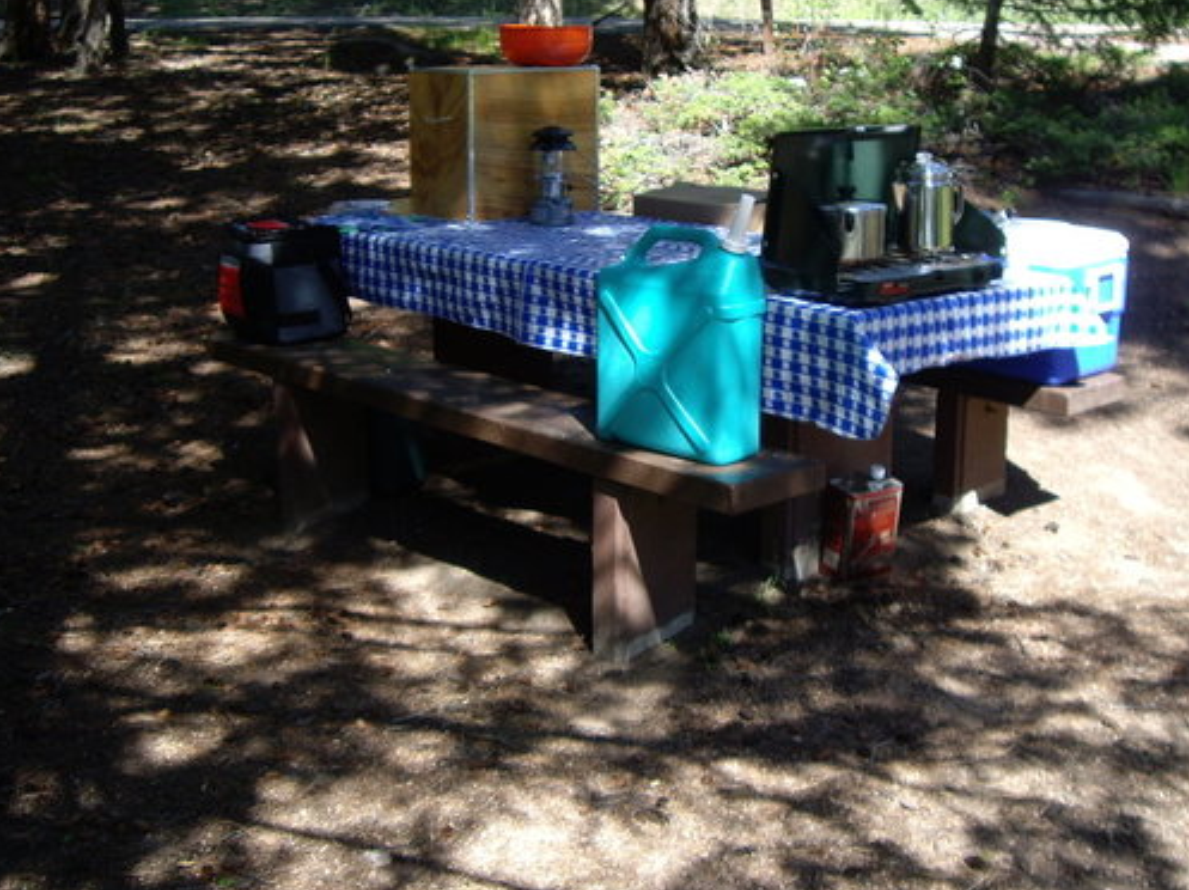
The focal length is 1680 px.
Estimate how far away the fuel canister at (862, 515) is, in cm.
447.2
